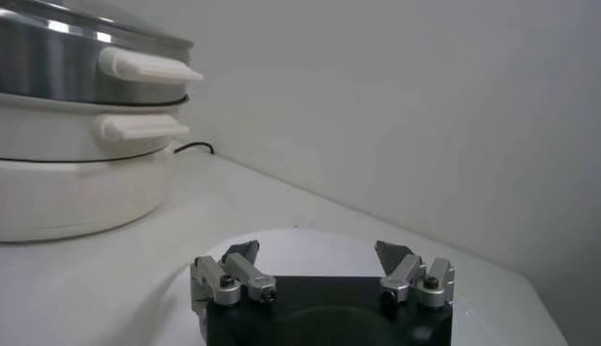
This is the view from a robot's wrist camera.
is the camera less than 7.3 inches away from the white plate located at (310, 246)
Yes or no?
Answer:
no
Given point (288, 229) and point (248, 39), return the one closer to the camera.
Answer:
point (288, 229)
I need the depth offset of point (565, 220) relative to point (241, 322), please. Use inches. A rough figure will do.
Answer:
13
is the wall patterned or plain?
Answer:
plain, no pattern
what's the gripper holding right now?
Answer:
it doesn't seem to be holding anything, its fingers are open and apart.
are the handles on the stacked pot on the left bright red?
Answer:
no, they're white
Any idea how far point (288, 229) is from point (177, 79), in inches? A rough figure will do.
Answer:
8
